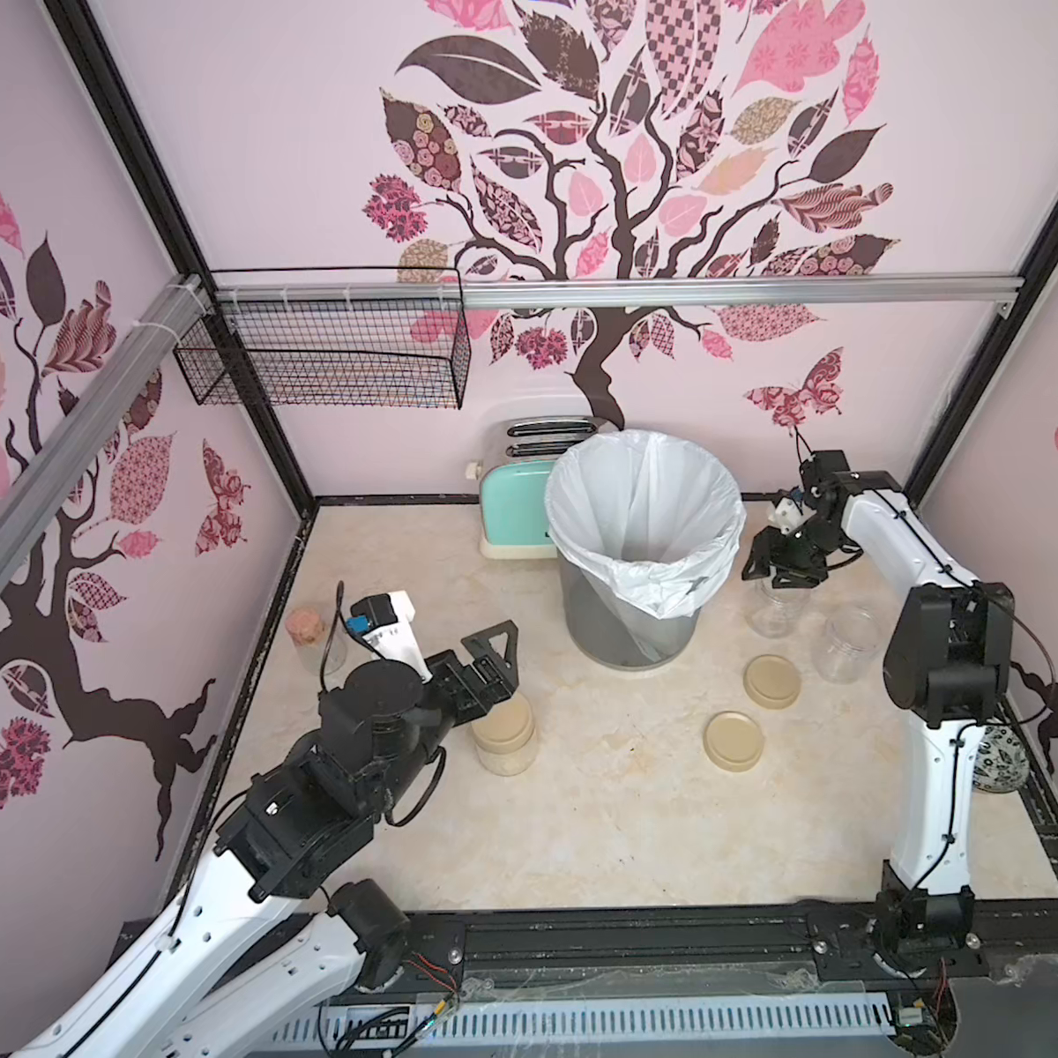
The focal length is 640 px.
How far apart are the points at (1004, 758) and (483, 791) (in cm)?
72.3
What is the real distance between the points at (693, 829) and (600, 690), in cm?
23.4
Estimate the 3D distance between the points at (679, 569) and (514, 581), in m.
0.422
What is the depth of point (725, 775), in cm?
89.3
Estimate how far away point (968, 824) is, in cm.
64.2
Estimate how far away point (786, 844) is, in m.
0.837
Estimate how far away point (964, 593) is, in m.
0.610
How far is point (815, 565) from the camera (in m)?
0.880
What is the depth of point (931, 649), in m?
0.595
